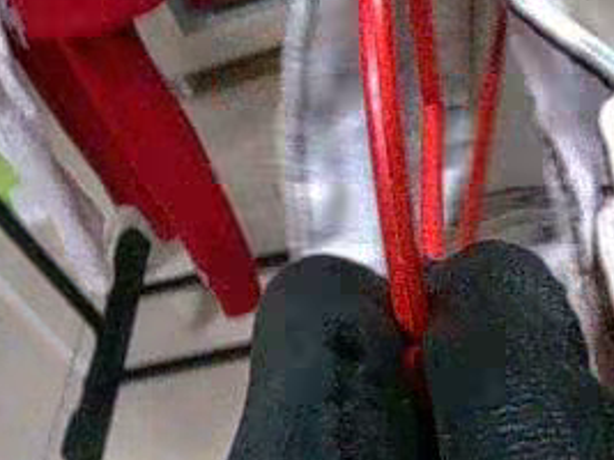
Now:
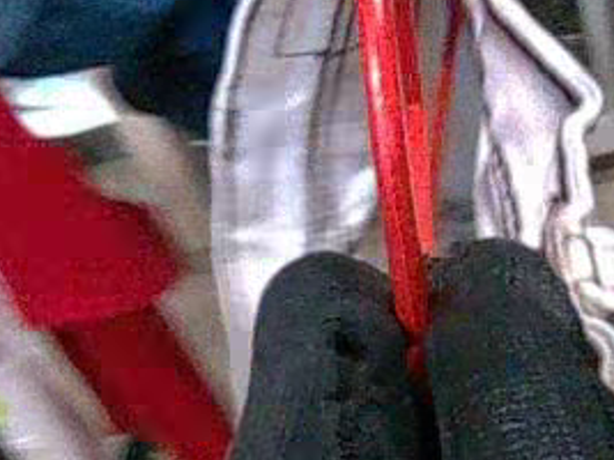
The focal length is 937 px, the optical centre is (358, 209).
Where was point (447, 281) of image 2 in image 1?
on the gripper
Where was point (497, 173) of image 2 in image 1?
moved
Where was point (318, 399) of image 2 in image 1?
on the gripper
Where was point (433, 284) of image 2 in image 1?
on the gripper
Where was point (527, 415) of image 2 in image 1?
on the gripper
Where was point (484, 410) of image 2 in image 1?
on the gripper
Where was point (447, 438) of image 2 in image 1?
on the gripper
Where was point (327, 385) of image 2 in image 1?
on the gripper
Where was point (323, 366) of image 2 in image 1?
on the gripper
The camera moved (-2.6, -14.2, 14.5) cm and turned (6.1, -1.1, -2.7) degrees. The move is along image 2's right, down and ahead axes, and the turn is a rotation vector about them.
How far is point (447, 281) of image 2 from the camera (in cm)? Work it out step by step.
In image 1: it moves with the camera, so can't triangulate
Depth ≈ 8.5 cm
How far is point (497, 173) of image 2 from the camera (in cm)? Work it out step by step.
In image 1: it moved, so can't triangulate
Depth ≈ 14.0 cm
